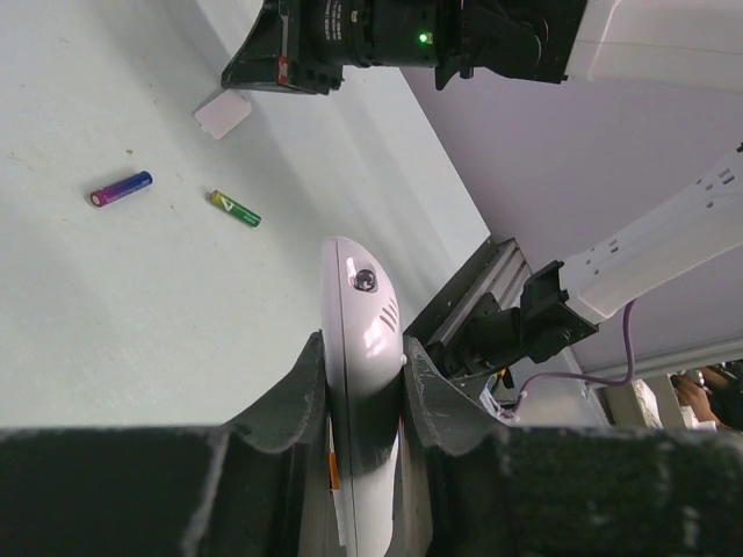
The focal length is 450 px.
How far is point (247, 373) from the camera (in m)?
0.329
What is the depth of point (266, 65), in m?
0.378
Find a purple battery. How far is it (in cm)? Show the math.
Location: (109, 194)
Edge pixels: (92, 201), (151, 177)
Apparent size = √((151 − 92)² + (201 − 177)²) = 64 px
True size ≈ 4.4 cm
Distance from the camera = focal length × true size / apparent size = 450 × 4.4 / 64 = 30.9 cm
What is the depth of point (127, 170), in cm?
31.3
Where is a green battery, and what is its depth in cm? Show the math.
Location: (217, 197)
Edge pixels: (210, 194), (259, 223)
Apparent size = √((259 − 210)² + (223 − 194)²) = 57 px
True size ≈ 4.5 cm
Distance from the camera = focal length × true size / apparent size = 450 × 4.5 / 57 = 35.5 cm
